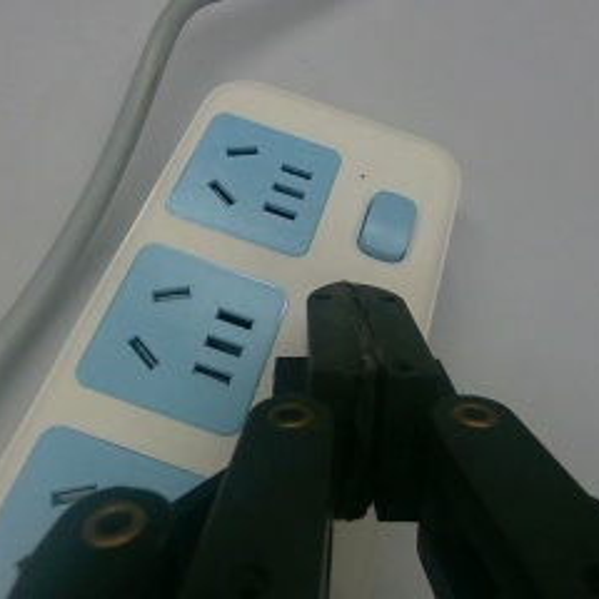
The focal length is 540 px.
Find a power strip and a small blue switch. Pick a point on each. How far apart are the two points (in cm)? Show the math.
Power strip: pixel (303, 200), depth ≈ 12.9 cm
Small blue switch: pixel (388, 230), depth ≈ 12.7 cm
Gap in the image plane ≈ 2.1 cm
Depth gap = 12.9 - 12.7 = 0.2 cm
Total distance = √(gap in the image plane² + depth gap²) = √(2.1² + 0.2²) = 2.1 cm
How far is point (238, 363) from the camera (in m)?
0.109
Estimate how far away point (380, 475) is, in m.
0.076
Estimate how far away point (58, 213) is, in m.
0.152
